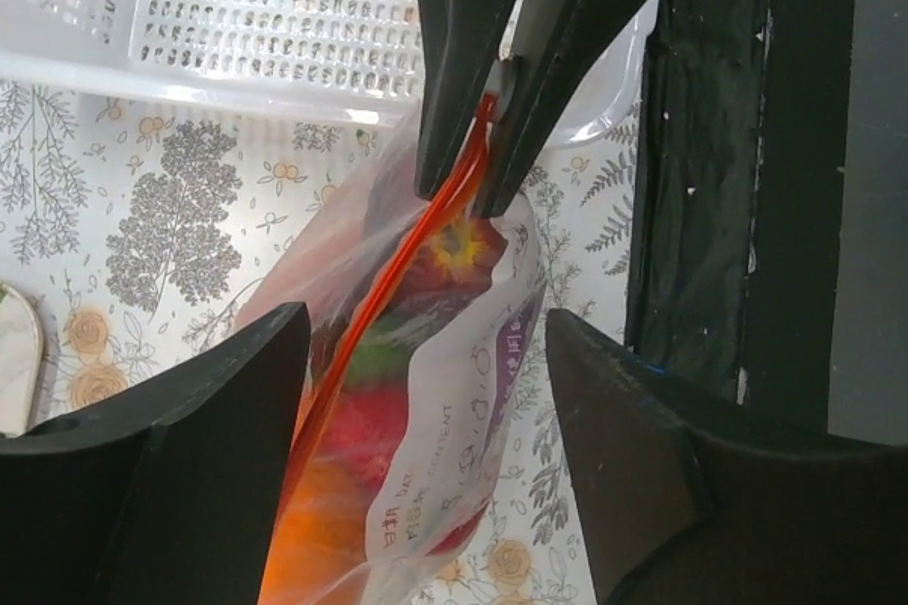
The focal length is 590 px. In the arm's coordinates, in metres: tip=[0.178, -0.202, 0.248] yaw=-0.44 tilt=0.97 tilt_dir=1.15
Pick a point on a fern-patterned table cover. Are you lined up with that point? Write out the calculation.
Fern-patterned table cover: at (134, 216)
Spot straight below the gripper: (424, 319)
Error right in the picture ≈ -0.200 m
Error up in the picture ≈ 0.061 m
Picture right, in the arm's axes = (cos(yaw), sin(yaw)) = (cos(-0.44), sin(-0.44)) = (0.905, -0.426)
Picture up, in the arm's axes = (-sin(yaw), cos(yaw)) = (0.426, 0.905)
Move = error right × picture right + error up × picture up = -0.200 × (0.905, -0.426) + 0.061 × (0.426, 0.905) = (-0.155, 0.140) m
Target = tip + move = (0.178, -0.202) + (-0.155, 0.140) = (0.023, -0.062) m
Length of the move = √((-0.155)² + 0.140²) = 0.209 m
Lined up (within 0.02 m)? 0.209 ≥ 0.02, so no
